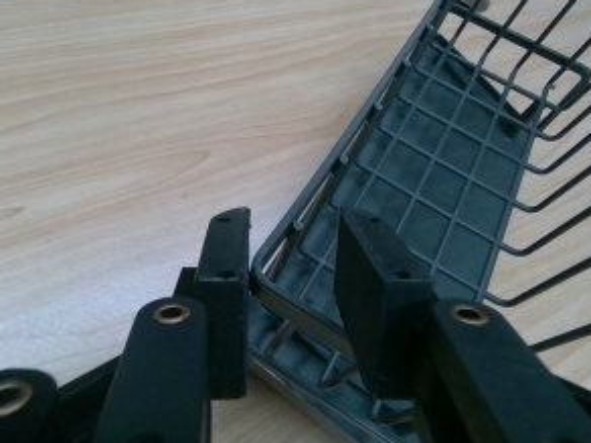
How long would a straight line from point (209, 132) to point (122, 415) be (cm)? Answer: Roughly 21.6 cm.
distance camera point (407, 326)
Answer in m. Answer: Maybe 0.082 m.
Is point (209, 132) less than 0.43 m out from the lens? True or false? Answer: True
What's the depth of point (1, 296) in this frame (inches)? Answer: 7.0 in or so.
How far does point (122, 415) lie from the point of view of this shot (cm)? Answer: Approximately 5.0 cm.
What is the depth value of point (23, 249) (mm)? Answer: The depth is 191 mm.
